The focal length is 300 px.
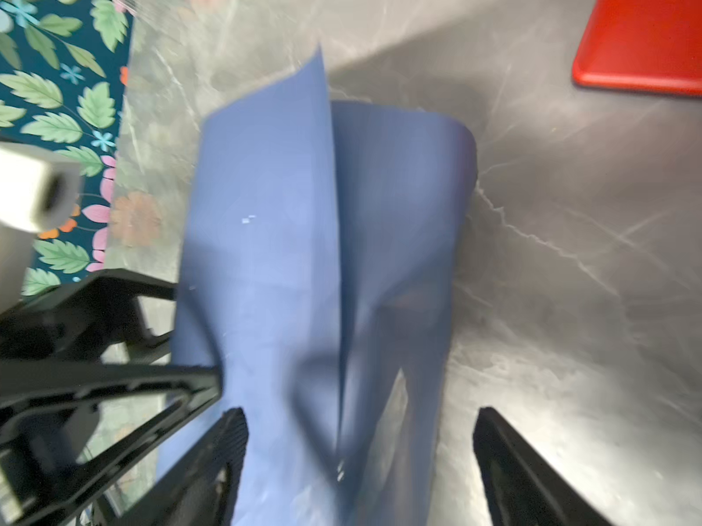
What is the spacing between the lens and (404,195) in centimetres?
9.7

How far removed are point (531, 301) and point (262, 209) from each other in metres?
0.120

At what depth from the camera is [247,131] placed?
120 millimetres

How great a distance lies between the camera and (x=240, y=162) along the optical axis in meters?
0.124

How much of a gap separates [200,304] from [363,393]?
10.3 centimetres

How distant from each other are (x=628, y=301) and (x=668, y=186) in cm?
4.2

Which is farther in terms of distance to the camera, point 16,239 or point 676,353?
point 16,239

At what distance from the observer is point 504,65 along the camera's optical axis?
14.0 cm

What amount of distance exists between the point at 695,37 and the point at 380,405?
150 millimetres

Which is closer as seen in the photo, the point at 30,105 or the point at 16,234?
the point at 16,234

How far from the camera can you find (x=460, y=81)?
153 millimetres

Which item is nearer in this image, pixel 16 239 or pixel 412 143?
pixel 412 143

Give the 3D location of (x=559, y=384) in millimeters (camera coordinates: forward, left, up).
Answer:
(121, -87, -47)

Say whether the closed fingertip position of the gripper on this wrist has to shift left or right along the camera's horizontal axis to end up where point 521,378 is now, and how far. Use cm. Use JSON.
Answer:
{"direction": "right", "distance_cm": 7.4}

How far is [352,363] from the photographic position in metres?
0.088

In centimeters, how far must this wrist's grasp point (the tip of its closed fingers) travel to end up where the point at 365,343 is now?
2.6

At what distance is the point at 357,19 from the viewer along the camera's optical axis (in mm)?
199

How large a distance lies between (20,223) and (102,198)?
557 mm

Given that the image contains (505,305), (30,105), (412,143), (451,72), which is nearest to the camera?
(412,143)

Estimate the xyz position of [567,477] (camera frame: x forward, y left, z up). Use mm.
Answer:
(118, -87, -81)

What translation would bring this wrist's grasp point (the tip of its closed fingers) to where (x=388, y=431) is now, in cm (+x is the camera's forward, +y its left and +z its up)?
(0.2, -1.1, -0.4)

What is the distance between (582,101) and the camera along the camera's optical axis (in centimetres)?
12.0

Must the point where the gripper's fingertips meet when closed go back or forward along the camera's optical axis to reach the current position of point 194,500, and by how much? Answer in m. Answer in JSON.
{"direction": "back", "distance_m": 0.033}

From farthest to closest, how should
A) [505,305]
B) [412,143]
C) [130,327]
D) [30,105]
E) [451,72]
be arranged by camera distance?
[30,105], [130,327], [451,72], [505,305], [412,143]

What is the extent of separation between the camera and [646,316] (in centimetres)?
10.6

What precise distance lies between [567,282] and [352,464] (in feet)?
0.351

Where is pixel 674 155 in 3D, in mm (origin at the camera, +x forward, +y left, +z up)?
(103, -119, 37)
